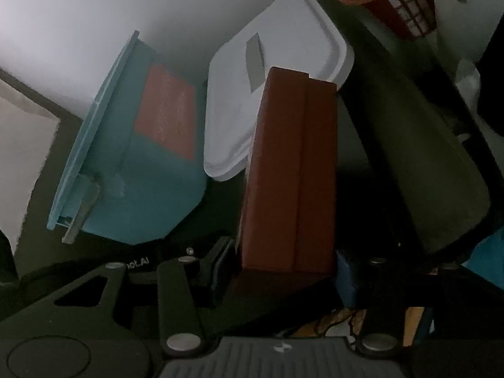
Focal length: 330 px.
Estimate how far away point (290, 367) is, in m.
0.052
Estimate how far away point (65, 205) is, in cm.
30.6
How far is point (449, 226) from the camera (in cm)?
19.7
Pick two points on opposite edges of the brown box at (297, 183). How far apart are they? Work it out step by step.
True size ≈ 3.5 cm
Opposite edges: (247, 179), (335, 186)
Size in the image = √((335 - 247)² + (186 - 179)²) = 88 px
